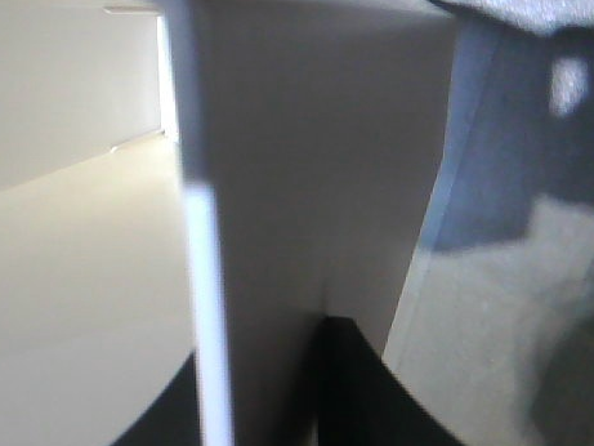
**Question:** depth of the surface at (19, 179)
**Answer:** 43.5 cm

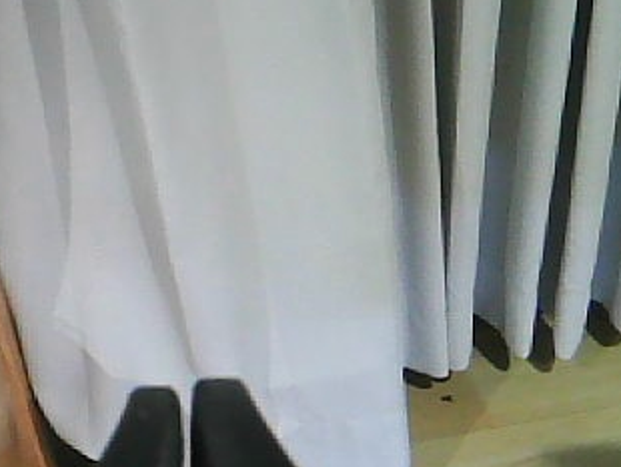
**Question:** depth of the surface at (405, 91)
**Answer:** 110.7 cm

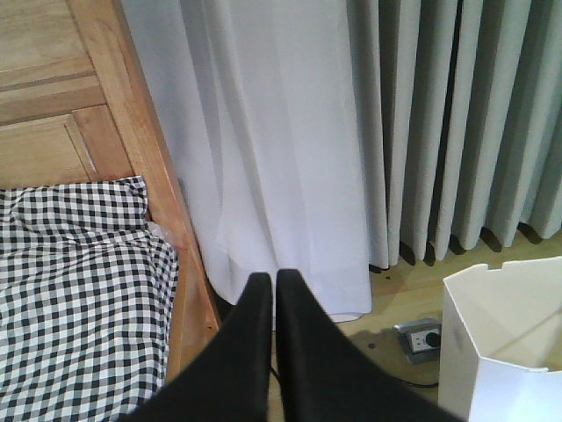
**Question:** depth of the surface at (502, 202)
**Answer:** 130.6 cm

